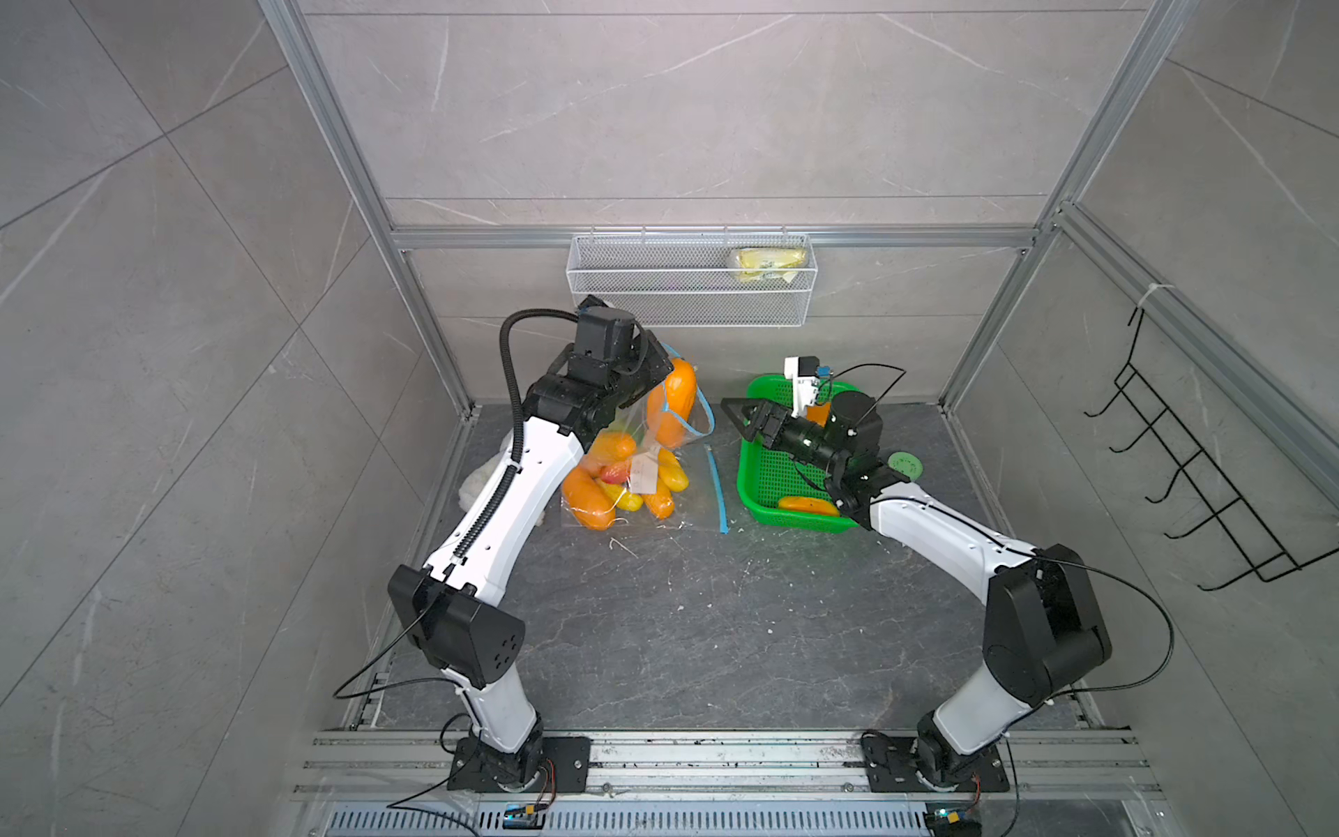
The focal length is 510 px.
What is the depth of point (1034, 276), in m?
0.982
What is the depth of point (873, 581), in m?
0.943
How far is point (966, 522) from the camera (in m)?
0.553
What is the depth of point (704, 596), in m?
0.926
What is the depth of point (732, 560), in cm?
96.9
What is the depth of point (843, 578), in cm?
94.8
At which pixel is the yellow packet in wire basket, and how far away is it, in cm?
(745, 257), 87.3 cm
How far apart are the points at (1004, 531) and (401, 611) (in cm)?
110.9
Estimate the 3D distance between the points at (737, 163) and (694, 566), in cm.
71.2
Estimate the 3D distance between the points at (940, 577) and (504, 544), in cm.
82.3
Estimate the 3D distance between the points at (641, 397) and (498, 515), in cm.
28.4
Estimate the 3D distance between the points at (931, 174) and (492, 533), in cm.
89.7
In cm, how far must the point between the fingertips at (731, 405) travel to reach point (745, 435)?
9.2
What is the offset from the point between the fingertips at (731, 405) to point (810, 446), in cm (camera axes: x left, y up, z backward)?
-10.4, -6.5, 8.5
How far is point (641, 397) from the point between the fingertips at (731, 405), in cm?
16.8
